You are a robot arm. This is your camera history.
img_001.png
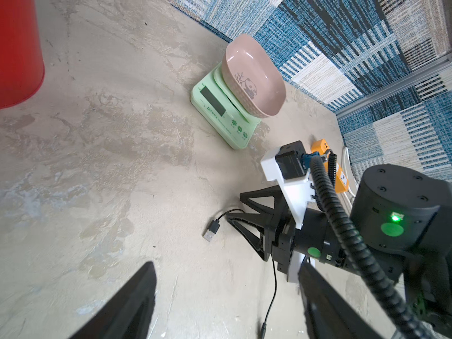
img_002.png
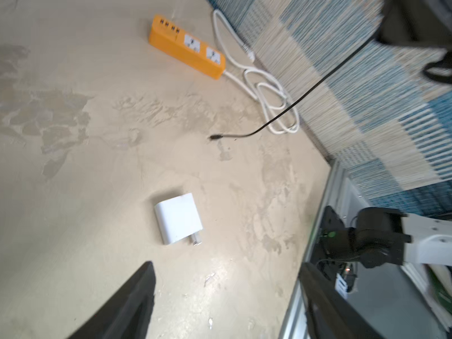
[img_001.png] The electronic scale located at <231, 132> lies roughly 10.1 inches from the fingertips.
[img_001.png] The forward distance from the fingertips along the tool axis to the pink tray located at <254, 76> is 13.6 inches.
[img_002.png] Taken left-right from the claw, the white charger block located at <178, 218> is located 2.7 inches to the left.
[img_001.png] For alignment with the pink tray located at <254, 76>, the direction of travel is right.
